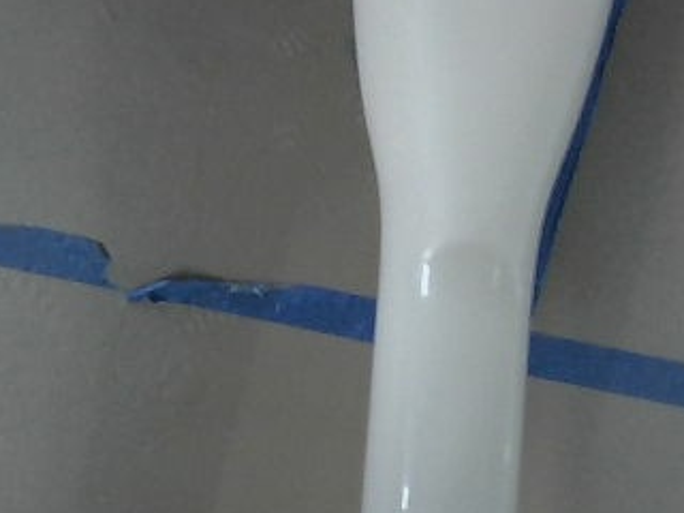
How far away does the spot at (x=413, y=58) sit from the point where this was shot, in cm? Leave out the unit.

14.2

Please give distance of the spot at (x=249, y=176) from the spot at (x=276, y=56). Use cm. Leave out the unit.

2.4

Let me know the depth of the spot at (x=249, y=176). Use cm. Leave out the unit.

19.9

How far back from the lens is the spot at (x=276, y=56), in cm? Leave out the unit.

19.2

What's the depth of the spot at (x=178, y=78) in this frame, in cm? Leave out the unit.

19.3

